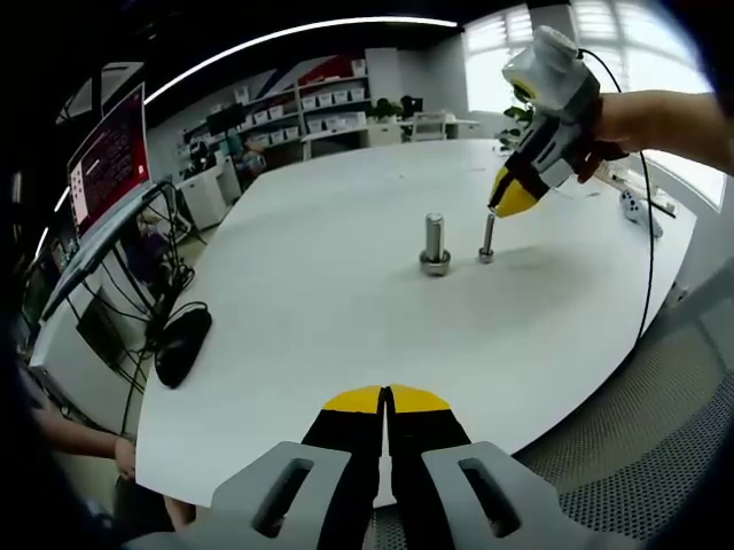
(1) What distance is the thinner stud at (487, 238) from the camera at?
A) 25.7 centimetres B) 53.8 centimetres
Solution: A) 25.7 centimetres
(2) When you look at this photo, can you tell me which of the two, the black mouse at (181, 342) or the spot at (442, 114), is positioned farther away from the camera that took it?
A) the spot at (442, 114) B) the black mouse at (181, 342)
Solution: A) the spot at (442, 114)
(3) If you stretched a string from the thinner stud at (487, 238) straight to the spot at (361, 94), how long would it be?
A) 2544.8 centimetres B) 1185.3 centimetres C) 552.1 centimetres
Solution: C) 552.1 centimetres
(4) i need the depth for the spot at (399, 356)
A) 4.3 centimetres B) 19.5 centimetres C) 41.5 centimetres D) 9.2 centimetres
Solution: B) 19.5 centimetres
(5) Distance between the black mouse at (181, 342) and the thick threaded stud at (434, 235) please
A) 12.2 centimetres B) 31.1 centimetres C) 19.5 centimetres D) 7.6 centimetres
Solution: B) 31.1 centimetres
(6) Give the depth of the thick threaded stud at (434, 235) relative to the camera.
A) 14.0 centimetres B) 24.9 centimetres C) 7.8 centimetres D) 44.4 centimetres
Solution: B) 24.9 centimetres
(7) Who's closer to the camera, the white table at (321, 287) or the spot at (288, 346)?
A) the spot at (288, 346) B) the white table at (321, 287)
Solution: A) the spot at (288, 346)
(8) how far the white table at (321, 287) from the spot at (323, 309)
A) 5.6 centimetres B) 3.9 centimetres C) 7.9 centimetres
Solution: B) 3.9 centimetres
